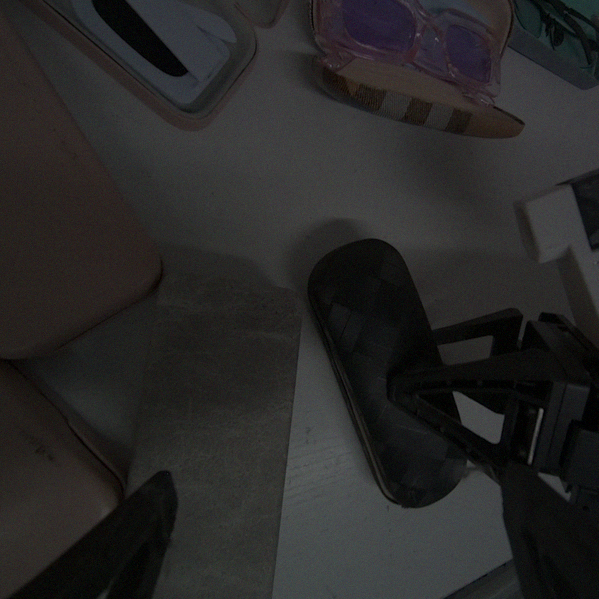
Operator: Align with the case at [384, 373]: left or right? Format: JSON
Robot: {"answer": "right"}
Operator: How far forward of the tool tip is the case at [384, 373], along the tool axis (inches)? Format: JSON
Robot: {"answer_in": 3.6}
